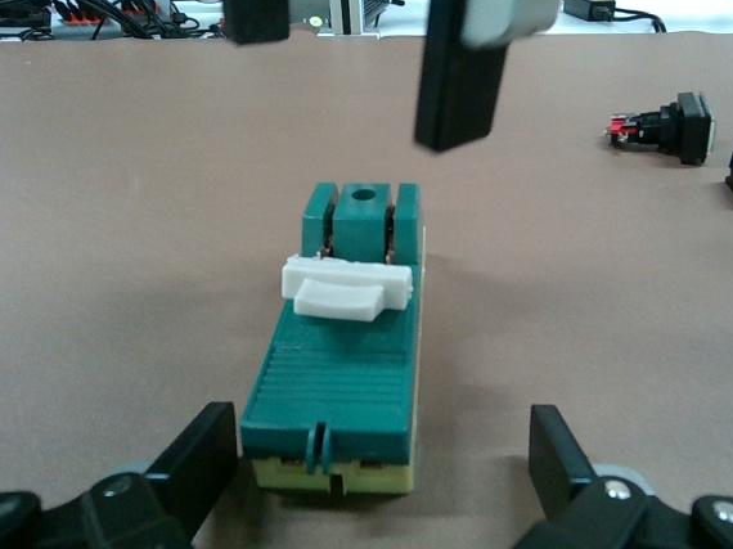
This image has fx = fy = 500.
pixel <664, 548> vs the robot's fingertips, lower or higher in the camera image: Lower.
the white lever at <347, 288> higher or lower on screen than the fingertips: Higher.
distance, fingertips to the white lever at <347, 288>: 55 millimetres.
